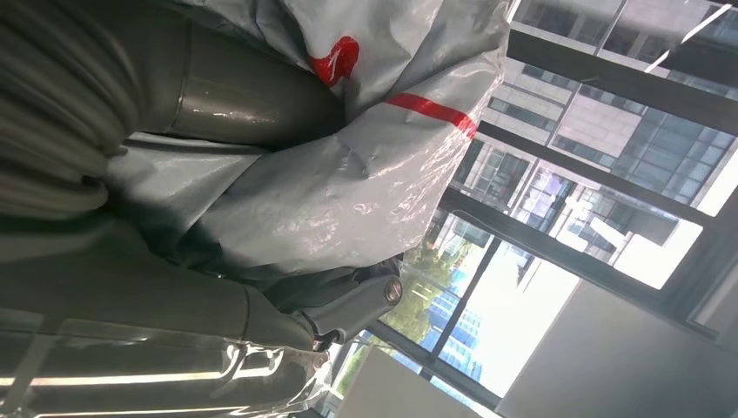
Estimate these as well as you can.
At what distance from the camera does pixel (707, 108) appear? Tell me briefly.
Roughly 2.44 metres.

